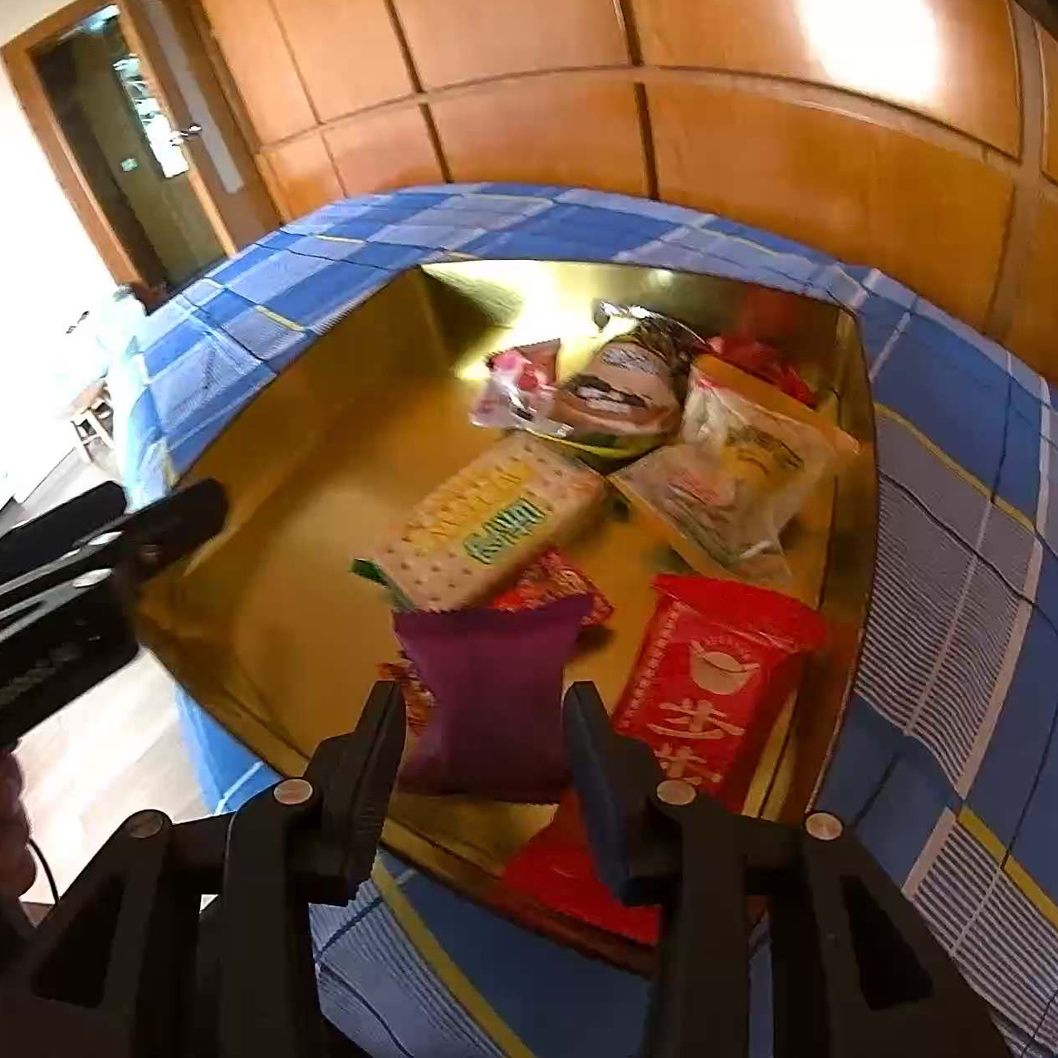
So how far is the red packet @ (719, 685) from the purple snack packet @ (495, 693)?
approx. 0.066 meters
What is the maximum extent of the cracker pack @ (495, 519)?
approx. 0.092 meters
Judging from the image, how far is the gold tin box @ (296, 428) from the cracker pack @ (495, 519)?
approx. 0.152 meters
